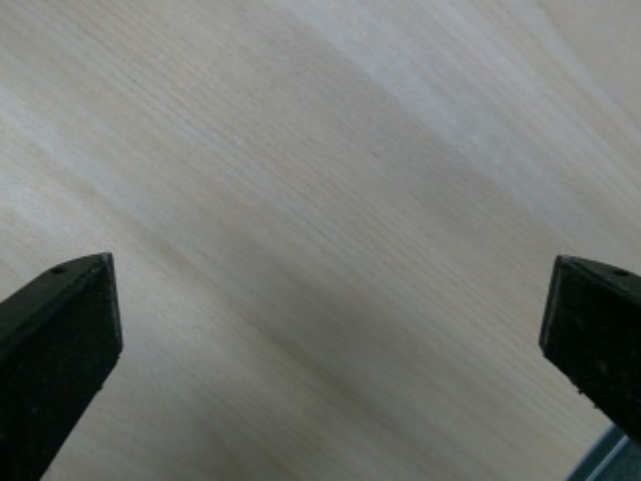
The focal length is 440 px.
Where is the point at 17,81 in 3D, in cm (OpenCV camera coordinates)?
(-9.3, -4.9, 12.7)

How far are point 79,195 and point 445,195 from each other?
117mm

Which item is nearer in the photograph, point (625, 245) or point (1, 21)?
point (1, 21)

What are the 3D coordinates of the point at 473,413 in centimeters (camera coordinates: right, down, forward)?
(5.2, 5.9, 15.2)

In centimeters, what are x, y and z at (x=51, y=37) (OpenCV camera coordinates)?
(-8.2, -6.2, 12.7)

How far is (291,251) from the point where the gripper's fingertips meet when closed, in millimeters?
30

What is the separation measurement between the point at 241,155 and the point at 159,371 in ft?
0.247

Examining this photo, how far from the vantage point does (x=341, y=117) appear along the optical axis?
13.9 cm

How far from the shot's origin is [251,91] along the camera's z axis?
0.444ft

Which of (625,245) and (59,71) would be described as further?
(625,245)

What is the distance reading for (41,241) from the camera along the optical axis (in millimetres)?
132

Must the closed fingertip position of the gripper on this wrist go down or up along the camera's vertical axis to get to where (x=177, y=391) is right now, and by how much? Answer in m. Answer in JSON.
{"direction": "down", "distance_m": 0.043}

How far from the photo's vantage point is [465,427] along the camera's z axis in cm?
15.2

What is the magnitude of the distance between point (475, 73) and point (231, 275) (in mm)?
102

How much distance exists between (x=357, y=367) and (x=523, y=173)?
0.276ft

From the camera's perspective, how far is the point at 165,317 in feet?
0.453

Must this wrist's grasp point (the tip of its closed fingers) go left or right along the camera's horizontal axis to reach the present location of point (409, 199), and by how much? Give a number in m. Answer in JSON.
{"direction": "right", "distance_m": 0.027}

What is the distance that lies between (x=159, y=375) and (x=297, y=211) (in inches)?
2.77

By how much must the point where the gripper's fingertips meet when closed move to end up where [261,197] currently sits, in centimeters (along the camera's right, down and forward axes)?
(-2.0, -2.0, 2.6)

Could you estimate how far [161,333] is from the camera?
138 mm

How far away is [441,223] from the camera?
145mm

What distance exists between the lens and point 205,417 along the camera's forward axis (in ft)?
0.466

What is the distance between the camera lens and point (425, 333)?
0.148 m

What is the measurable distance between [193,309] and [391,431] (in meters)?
0.078
